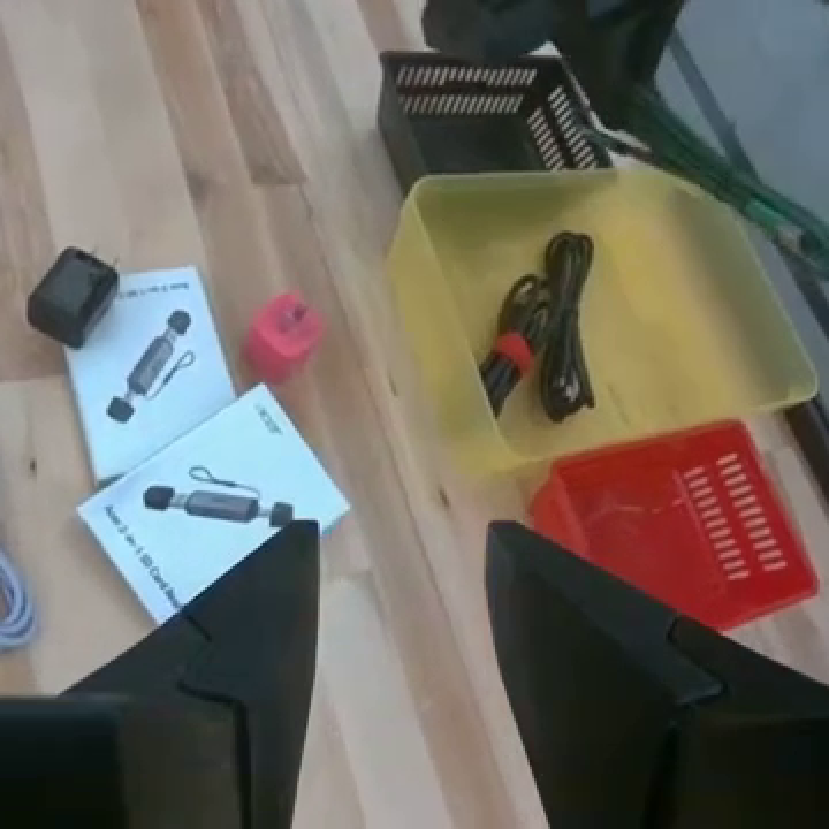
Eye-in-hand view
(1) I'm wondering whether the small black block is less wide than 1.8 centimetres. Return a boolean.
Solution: false
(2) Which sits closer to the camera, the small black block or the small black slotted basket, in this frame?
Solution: the small black block
